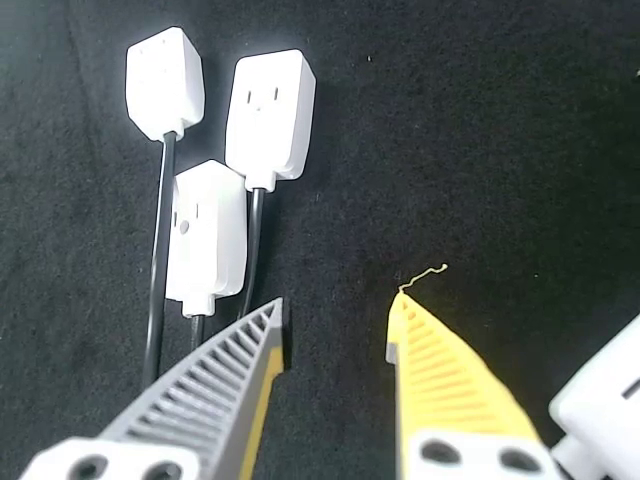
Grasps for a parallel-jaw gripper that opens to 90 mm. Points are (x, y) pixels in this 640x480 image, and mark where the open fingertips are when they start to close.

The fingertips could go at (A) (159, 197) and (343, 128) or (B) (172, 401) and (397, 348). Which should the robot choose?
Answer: A

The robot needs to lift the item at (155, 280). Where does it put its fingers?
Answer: [[152, 177], [345, 121]]

